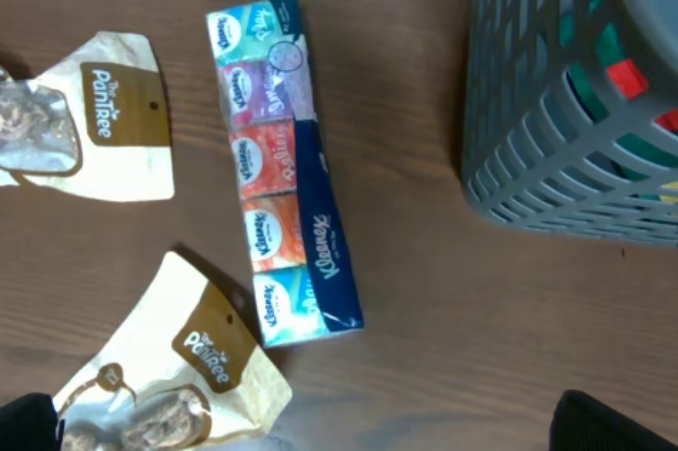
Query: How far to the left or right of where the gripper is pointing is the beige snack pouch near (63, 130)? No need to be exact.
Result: left 17 cm
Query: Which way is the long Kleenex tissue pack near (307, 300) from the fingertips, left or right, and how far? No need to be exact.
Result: right 2 cm
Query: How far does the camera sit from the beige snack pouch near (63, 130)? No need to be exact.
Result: 38 cm
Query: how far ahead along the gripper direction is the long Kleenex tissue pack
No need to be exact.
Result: 21 cm
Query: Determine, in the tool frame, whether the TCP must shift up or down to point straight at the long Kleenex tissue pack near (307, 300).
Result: down
